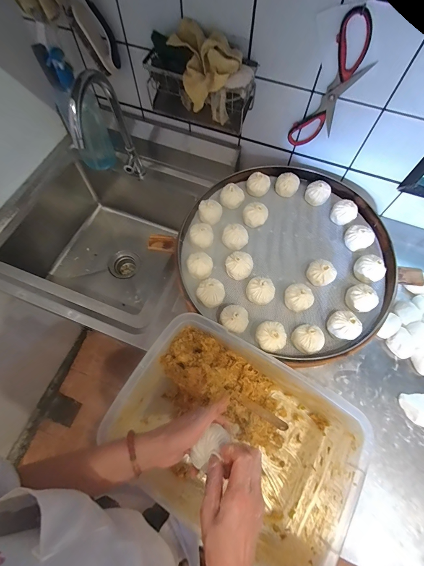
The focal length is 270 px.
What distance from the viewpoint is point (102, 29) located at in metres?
0.620

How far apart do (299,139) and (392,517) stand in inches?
32.89

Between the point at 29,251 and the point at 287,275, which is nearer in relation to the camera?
the point at 287,275

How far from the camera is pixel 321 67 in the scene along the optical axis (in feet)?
1.795

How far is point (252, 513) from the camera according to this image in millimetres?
297

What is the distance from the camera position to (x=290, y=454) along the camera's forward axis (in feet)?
1.727

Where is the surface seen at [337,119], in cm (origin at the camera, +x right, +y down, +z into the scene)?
(27.9, -36.2, 60.2)

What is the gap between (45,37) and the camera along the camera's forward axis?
64.1 cm

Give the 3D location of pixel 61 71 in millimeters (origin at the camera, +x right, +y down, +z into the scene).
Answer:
(-369, -514, 671)

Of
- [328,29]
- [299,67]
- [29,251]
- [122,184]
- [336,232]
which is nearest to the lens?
[328,29]

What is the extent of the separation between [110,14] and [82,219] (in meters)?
0.625

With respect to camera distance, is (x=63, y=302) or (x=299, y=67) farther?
(x=63, y=302)

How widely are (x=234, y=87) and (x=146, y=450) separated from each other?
0.654 meters

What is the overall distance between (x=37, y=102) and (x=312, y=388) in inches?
39.98

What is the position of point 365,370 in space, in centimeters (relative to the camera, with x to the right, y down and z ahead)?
(35.0, 20.1, 59.6)

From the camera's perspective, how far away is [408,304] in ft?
2.090

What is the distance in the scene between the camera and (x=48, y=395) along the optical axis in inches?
51.05

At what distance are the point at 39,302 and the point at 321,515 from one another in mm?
755

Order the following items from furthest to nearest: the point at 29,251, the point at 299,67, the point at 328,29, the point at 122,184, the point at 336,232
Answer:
the point at 122,184 > the point at 29,251 > the point at 336,232 > the point at 299,67 > the point at 328,29

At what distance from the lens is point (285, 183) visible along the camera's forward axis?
68.6cm

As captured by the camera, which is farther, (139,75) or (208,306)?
(139,75)

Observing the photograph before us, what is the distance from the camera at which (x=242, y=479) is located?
1.009 feet

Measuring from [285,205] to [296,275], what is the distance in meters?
0.197
